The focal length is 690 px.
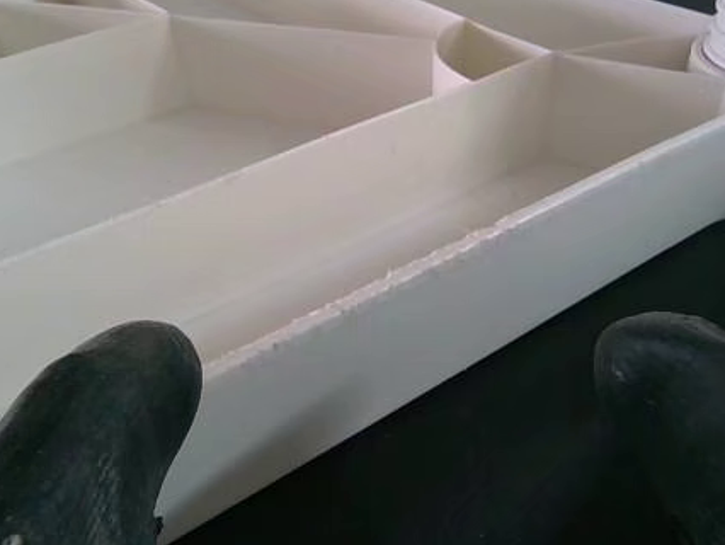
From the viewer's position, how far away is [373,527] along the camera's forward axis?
0.397 ft

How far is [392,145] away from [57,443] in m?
0.125

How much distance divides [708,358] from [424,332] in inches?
2.30

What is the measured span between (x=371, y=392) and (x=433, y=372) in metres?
0.015

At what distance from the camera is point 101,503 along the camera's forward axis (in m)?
0.065

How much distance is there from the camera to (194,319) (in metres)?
0.153

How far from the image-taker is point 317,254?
169 mm

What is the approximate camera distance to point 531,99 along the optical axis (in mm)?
194

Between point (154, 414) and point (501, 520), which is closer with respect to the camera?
point (154, 414)

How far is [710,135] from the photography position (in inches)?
6.21

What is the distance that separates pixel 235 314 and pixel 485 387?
58 mm

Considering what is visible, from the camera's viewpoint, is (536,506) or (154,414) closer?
(154,414)

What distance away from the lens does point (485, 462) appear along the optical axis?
0.131m

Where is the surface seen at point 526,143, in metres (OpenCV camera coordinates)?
(0.047, -0.037, 0.198)

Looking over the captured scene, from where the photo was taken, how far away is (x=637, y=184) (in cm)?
14.8

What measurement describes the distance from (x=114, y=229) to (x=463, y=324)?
72 mm

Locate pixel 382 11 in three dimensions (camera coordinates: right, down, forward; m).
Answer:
(0.006, -0.086, 0.227)

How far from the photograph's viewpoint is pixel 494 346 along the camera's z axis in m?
0.148

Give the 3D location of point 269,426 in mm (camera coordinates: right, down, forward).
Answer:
(-16, 27, 118)

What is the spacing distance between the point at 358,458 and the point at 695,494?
0.226 feet

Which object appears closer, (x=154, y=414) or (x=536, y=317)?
(x=154, y=414)
